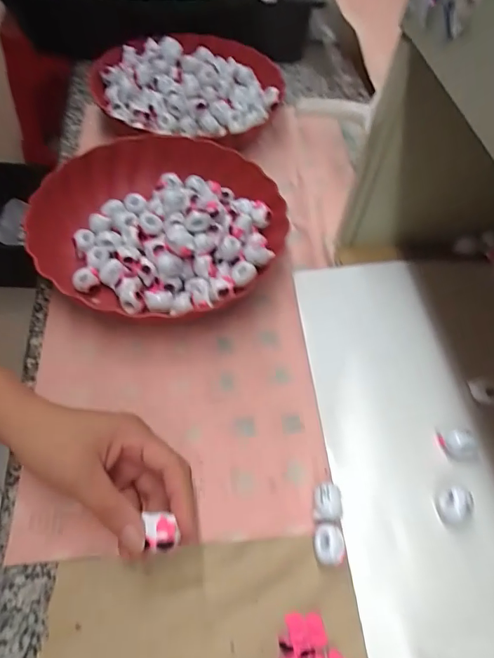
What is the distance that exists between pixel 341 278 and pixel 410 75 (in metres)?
0.18

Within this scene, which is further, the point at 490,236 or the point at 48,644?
the point at 490,236

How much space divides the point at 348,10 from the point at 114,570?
32.77 inches

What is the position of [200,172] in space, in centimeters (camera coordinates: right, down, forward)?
(-5.4, -18.1, 50.3)

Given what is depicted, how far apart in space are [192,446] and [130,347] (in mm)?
112

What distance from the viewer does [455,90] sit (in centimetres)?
28.9

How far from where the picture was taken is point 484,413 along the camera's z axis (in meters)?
0.36

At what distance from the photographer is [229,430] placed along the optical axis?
1.189ft

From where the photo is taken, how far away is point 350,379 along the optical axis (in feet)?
1.31

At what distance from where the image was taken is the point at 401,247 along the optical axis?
462mm

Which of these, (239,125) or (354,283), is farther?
(239,125)

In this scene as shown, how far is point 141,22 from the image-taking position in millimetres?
686

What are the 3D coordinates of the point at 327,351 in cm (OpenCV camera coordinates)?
(7.7, 2.2, 41.5)

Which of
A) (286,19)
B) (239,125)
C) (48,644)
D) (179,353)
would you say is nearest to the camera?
(48,644)

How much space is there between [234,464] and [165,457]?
77 mm

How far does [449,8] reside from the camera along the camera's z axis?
9.66 inches

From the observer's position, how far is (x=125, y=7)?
0.67m

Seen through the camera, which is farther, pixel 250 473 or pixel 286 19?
pixel 286 19

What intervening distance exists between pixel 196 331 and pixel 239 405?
0.274 ft

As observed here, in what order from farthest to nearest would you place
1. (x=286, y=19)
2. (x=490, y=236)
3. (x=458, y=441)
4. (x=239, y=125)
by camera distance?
1. (x=286, y=19)
2. (x=239, y=125)
3. (x=490, y=236)
4. (x=458, y=441)

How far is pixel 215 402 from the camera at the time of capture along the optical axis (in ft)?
1.23

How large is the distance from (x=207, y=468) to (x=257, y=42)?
674 mm

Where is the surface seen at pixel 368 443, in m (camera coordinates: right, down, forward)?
(0.101, 0.096, 0.365)
